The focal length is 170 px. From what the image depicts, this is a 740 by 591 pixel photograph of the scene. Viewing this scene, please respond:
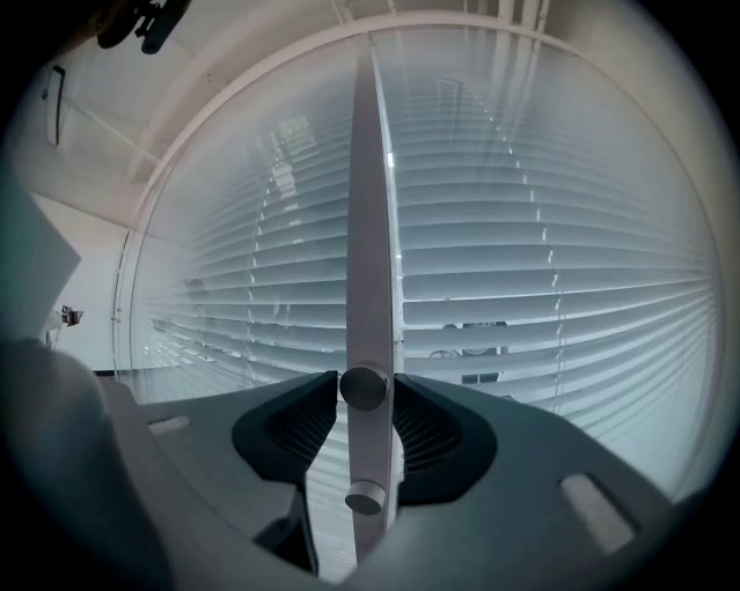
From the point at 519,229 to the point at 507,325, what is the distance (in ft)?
0.28

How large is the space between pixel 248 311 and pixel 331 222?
0.16 meters

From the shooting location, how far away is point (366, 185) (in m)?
0.12

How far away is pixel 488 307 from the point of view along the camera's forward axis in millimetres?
123

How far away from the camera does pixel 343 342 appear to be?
6.14 inches

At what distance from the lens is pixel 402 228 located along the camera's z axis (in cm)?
14.8

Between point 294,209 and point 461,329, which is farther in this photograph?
point 294,209

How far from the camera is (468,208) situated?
136mm

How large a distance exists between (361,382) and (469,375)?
0.09 m

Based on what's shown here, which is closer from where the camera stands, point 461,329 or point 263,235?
point 461,329

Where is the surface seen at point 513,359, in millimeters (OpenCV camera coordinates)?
(113, 51, 112)

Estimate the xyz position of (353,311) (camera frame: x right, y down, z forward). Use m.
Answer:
(-0.011, 0.011, 0.114)

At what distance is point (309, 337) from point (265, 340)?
68 millimetres

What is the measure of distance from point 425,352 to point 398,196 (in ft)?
0.47

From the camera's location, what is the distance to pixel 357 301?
4.49 inches

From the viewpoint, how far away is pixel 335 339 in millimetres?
159

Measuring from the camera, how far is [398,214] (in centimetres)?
15.1

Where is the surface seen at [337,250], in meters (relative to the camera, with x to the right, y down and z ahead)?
(-0.032, -0.045, 0.168)

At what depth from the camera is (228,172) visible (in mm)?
268

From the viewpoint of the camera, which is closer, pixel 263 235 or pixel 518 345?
pixel 518 345

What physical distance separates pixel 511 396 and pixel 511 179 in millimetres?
199
